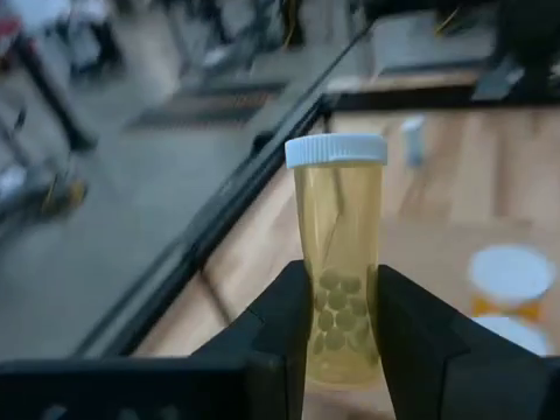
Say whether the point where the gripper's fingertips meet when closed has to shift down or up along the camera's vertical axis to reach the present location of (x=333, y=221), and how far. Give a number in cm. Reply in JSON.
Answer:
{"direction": "up", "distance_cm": 1.7}

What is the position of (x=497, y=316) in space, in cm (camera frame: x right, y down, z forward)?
(12.1, 5.9, 20.0)

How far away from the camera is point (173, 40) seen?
14.122ft

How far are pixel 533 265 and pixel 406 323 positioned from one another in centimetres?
19.2

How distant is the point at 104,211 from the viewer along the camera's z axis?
2495 mm

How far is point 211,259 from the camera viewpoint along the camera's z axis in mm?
485

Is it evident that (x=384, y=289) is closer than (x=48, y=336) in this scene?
Yes

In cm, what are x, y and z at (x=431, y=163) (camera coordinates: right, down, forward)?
(21.3, -6.5, 51.8)

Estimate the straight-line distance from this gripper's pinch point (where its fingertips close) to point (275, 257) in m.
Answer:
0.348

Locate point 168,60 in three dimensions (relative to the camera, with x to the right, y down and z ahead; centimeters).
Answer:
(-125.3, -169.9, 437.6)

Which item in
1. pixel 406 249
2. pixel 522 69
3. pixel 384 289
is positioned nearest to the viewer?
pixel 384 289

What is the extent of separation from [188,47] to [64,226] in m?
2.684

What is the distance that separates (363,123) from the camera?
2.201 feet

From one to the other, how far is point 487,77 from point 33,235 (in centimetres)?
273.7

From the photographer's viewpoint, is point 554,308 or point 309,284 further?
point 554,308

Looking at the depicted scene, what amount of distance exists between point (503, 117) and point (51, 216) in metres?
2.830

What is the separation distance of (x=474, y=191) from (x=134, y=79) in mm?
4777

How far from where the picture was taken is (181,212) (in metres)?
2.224

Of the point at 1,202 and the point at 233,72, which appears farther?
the point at 233,72

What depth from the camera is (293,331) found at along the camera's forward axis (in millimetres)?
68

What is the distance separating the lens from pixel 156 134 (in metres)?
3.296

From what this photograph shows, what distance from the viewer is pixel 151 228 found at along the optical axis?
219.9 cm

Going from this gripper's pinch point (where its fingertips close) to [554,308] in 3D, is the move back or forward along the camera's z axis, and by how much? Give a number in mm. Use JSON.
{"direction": "forward", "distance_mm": 150}

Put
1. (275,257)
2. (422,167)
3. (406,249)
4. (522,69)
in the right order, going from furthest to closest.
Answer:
(522,69), (422,167), (275,257), (406,249)

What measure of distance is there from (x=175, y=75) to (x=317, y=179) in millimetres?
4606

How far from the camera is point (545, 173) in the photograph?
1.433ft

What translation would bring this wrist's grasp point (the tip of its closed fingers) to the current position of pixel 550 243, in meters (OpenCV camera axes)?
(0.212, 0.008, 0.195)
